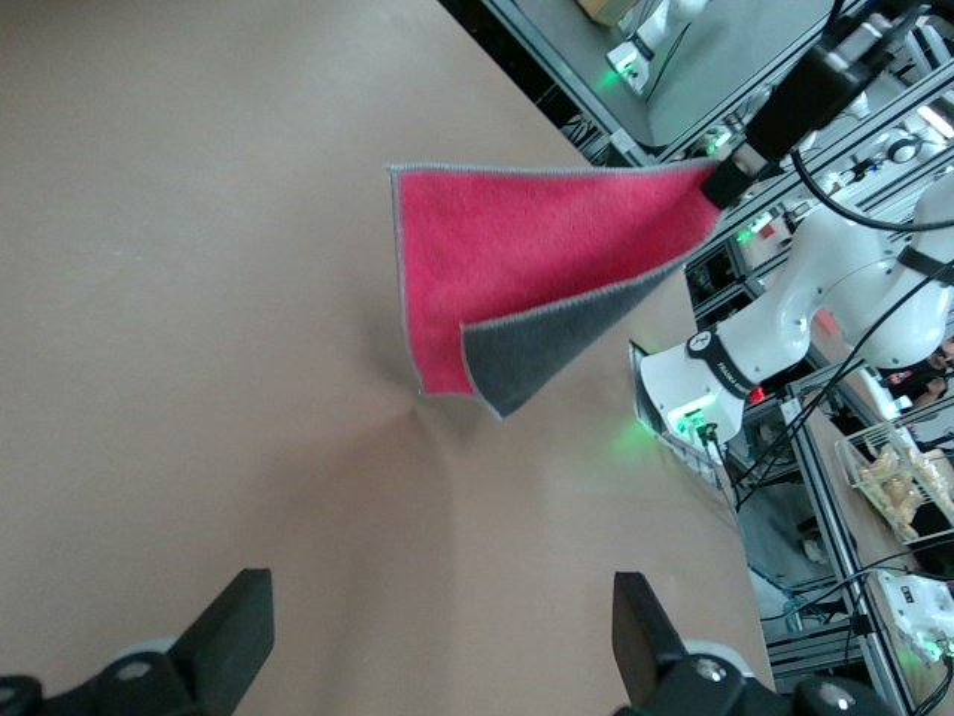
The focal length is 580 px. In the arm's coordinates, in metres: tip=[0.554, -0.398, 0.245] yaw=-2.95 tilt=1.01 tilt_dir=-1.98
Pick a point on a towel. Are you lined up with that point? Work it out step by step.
Towel: pixel (523, 254)
Spot straight below the gripper: (162, 703)
Gap right in the picture: about 0.103 m
Gap up in the picture: about 0.266 m
Picture right, in the arm's axes = (cos(yaw), sin(yaw)) = (cos(-2.95), sin(-2.95)) = (-0.982, -0.190)
Picture up, in the arm's axes = (-sin(yaw), cos(yaw)) = (0.190, -0.982)
Move = gap right * picture right + gap up * picture up = 0.103 * (-0.982, -0.190) + 0.266 * (0.190, -0.982) = (-0.051, -0.281) m
Goal = tip + move = (0.554, -0.398) + (-0.051, -0.281) = (0.503, -0.679) m
Distance to move = sqrt((-0.051)^2 + (-0.281)^2) = 0.286 m
Lined up (within 0.02 m)? 0.286 >= 0.02, so no
